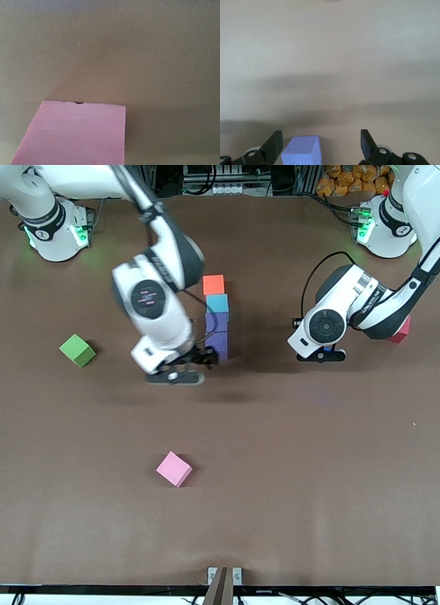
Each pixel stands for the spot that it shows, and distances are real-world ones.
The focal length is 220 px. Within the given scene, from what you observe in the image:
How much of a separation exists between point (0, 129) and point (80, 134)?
0.091 metres

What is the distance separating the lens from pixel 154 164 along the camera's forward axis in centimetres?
18.5

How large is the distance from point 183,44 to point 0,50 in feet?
0.366

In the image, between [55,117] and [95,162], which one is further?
[55,117]

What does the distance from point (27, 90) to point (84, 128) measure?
52 mm

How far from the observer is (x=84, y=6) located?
118 mm

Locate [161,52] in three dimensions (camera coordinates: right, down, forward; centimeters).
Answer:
(2.9, -1.7, 12.9)

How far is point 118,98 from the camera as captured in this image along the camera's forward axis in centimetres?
14.9

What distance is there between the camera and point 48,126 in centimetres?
13.4

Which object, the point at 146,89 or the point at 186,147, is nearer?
the point at 146,89

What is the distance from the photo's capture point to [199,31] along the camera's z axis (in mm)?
121

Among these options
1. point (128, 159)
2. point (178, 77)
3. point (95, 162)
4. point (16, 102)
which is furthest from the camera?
point (128, 159)

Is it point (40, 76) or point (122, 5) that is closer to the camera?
point (122, 5)

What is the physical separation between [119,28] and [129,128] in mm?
77

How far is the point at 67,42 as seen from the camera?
12.9cm

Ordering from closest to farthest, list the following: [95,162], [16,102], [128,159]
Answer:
[95,162], [16,102], [128,159]

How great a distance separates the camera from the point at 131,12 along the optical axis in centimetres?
11.8

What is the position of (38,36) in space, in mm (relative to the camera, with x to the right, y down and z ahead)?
(-43, -27, 128)

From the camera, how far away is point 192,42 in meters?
0.125

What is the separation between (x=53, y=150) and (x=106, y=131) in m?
0.034

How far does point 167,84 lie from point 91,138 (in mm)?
58

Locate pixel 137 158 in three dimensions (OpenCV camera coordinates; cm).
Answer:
(2.3, 6.5, 18.2)

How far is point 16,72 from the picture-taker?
5.63 inches
